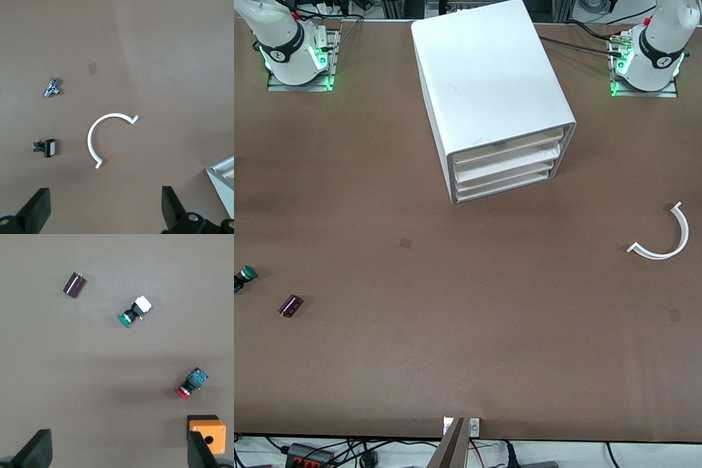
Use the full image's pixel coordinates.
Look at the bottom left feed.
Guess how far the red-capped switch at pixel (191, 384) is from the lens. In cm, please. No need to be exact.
Approx. 55 cm
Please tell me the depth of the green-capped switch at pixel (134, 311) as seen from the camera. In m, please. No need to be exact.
Approx. 0.53 m
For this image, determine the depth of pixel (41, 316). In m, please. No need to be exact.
Approx. 0.58 m
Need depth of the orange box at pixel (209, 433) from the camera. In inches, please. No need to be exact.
Approx. 21 in
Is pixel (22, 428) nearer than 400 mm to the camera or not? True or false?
False
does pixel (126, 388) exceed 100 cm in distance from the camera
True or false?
False
